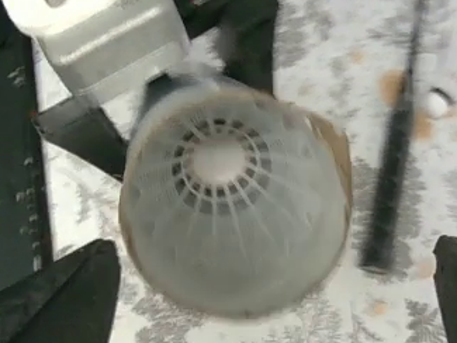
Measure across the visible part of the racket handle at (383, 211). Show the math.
Actual size: about 17.1 cm
Edge pixels: (374, 273), (401, 99)
Size in pixels = sqrt((401 - 374)^2 + (273 - 99)^2) = 176 px
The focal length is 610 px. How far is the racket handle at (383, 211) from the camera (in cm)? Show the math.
Depth = focal length * actual size / size in pixels = 610 * 17.1 / 176 = 59.3 cm
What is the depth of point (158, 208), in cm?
17.3
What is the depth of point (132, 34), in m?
0.184
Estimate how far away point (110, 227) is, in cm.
51.8
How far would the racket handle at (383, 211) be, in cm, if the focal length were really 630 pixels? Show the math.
Depth = focal length * actual size / size in pixels = 630 * 17.1 / 176 = 61.2 cm
